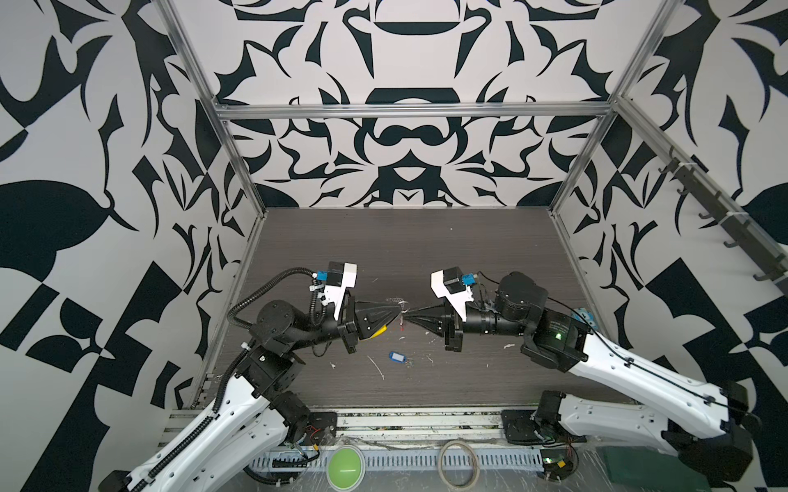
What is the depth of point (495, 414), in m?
0.79
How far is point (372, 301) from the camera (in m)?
0.54
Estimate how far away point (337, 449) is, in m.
0.71
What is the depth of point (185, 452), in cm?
43.0
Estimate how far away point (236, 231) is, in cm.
110.8
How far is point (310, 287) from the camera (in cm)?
49.3
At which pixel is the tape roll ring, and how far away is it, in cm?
(477, 466), 68.8 cm
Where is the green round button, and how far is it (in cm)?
(345, 468), 68.9 cm
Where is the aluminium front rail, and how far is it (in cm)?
(383, 427), 76.2 cm
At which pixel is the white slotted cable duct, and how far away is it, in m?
(484, 458), 0.721 m
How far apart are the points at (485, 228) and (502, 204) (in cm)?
14.8
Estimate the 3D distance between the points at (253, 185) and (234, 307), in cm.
89.2
